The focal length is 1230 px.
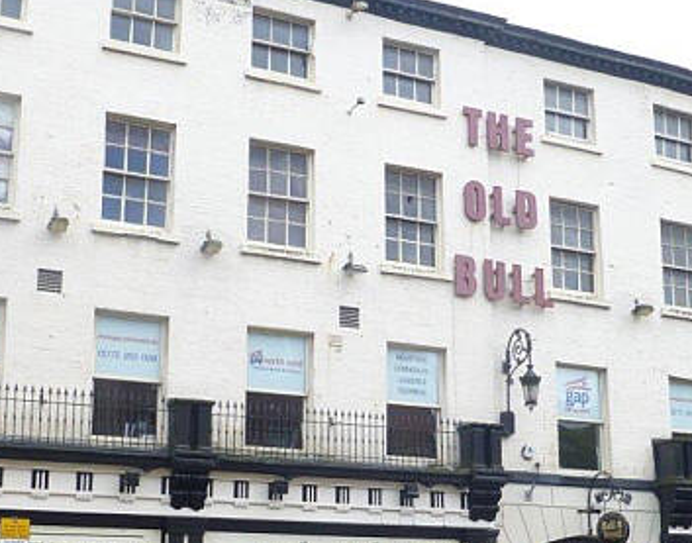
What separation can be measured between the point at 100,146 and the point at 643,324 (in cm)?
1169

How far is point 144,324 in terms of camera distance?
69.8 ft

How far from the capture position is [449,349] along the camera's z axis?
76.8 ft

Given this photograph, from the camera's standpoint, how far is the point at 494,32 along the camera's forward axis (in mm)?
25656

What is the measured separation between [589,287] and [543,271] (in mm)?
1415

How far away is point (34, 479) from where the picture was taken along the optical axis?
19.2 meters

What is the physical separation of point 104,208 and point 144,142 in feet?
4.98

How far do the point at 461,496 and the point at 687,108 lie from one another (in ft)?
36.7

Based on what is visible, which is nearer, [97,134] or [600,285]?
[97,134]

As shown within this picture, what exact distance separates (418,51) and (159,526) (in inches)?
431

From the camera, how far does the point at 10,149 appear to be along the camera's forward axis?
21083 mm

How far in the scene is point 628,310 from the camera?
25560mm

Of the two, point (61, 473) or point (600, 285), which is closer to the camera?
point (61, 473)

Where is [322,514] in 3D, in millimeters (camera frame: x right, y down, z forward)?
(-403, 4158, 20966)

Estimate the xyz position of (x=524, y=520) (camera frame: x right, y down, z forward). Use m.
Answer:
(3.36, 4.69, 22.89)

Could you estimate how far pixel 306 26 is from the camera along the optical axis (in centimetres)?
2409

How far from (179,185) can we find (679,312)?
36.6ft

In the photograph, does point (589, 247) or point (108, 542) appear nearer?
point (108, 542)

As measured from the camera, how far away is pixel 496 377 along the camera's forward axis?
23.6 meters

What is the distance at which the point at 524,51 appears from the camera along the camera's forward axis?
26100mm

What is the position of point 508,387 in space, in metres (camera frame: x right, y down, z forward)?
(3.12, 2.22, 23.43)
